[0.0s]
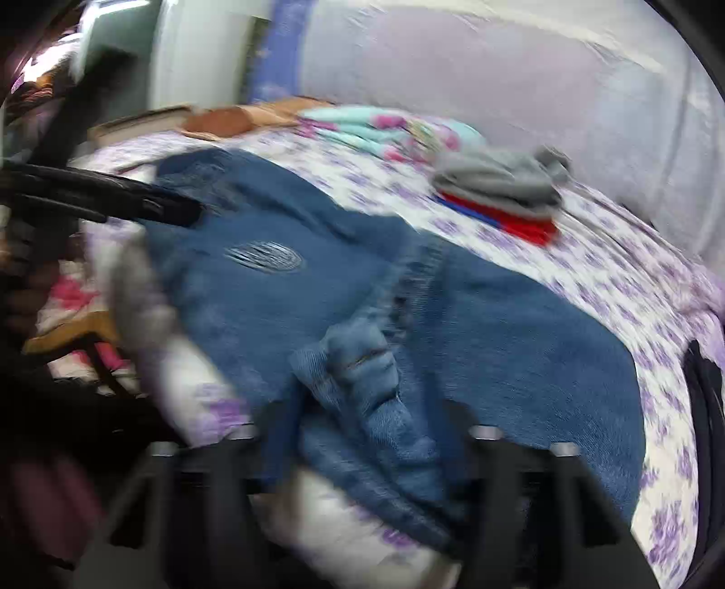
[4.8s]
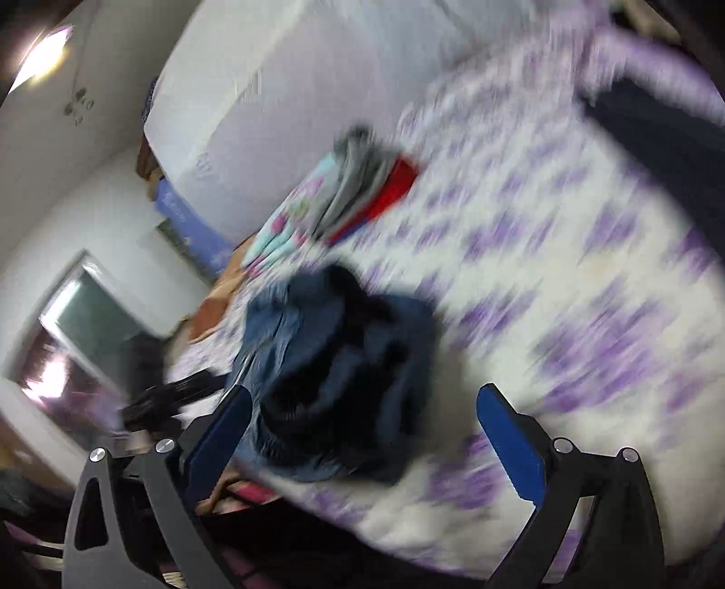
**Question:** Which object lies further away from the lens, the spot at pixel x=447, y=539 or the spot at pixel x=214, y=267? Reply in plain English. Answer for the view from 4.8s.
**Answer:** Between the spot at pixel x=447, y=539 and the spot at pixel x=214, y=267, the greater distance from the camera belongs to the spot at pixel x=214, y=267.

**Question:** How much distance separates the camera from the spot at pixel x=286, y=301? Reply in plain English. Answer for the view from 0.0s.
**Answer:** The camera sees the spot at pixel x=286, y=301 at a depth of 14.4 centimetres.

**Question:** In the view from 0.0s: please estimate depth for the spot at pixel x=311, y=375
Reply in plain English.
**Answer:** Looking through the camera, the spot at pixel x=311, y=375 is about 10.1 centimetres away.

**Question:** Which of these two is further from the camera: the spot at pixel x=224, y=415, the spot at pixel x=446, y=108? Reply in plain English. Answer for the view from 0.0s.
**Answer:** Between the spot at pixel x=224, y=415 and the spot at pixel x=446, y=108, the object deeper in the scene is the spot at pixel x=446, y=108.

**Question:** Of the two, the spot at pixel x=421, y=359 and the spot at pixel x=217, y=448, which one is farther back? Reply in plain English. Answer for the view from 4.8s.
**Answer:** Seen from the camera, of the spot at pixel x=421, y=359 and the spot at pixel x=217, y=448 the further one is the spot at pixel x=421, y=359.

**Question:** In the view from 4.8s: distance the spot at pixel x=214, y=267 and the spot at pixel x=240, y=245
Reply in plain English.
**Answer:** The distance from the spot at pixel x=214, y=267 to the spot at pixel x=240, y=245 is 69.2 centimetres.

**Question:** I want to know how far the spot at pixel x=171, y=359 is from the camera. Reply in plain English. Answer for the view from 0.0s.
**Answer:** The spot at pixel x=171, y=359 sits 12.9 centimetres from the camera.

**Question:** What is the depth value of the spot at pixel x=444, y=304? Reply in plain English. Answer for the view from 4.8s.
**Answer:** The estimated depth of the spot at pixel x=444, y=304 from the camera is 19.9 centimetres.

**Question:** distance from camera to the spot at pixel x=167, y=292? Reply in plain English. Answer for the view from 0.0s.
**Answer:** The range from the camera to the spot at pixel x=167, y=292 is 15.5 centimetres.

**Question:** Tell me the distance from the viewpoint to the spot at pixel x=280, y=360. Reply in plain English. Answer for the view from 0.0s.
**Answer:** The range from the camera to the spot at pixel x=280, y=360 is 12.0 centimetres.

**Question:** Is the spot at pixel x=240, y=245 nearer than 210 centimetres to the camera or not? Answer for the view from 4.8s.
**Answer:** yes

